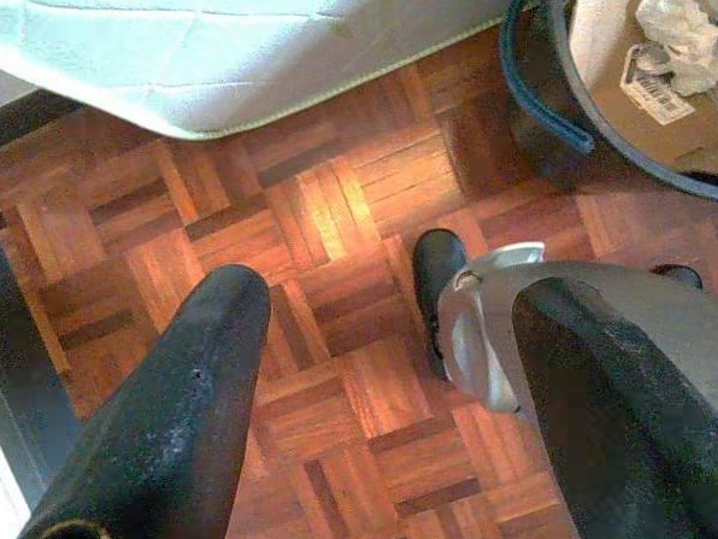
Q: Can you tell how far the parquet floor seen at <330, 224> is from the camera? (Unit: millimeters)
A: 656 millimeters.
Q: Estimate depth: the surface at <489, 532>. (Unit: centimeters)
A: 67.6 centimeters.
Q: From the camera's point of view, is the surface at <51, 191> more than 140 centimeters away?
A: No.
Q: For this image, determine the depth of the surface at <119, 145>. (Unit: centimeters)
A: 67.5 centimeters.
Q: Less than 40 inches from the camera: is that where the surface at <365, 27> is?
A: Yes.
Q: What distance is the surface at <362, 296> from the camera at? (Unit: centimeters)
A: 65.6 centimeters.
